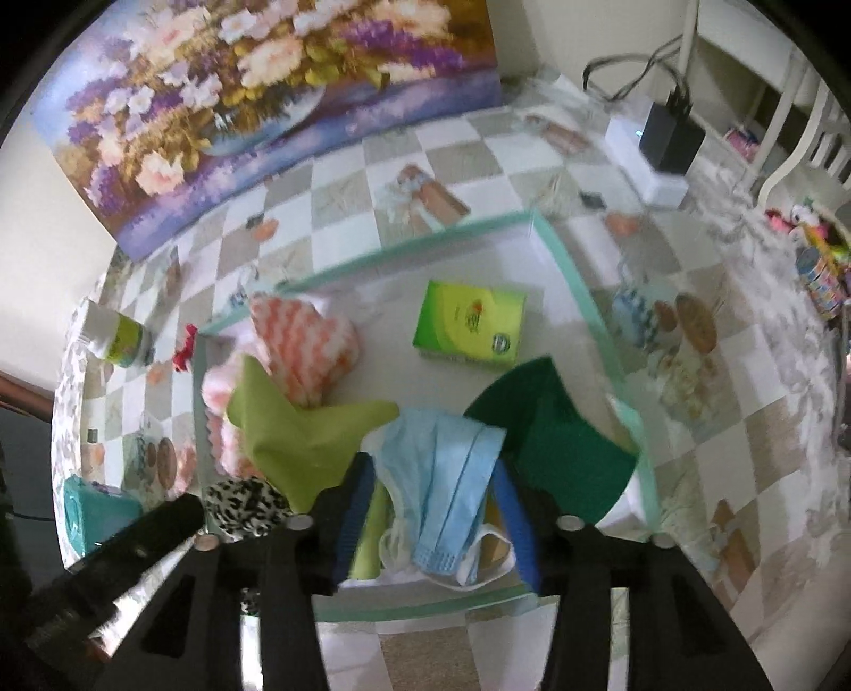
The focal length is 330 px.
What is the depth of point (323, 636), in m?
0.17
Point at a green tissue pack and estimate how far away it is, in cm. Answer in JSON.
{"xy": [471, 325], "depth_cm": 18.9}
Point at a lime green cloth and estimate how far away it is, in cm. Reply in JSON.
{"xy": [298, 431], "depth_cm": 15.9}
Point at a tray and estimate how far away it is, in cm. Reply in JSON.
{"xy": [569, 271], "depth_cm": 19.3}
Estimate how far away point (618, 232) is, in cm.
22.1
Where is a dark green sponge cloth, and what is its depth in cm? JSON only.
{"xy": [559, 441], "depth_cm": 16.1}
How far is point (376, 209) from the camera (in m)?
0.26
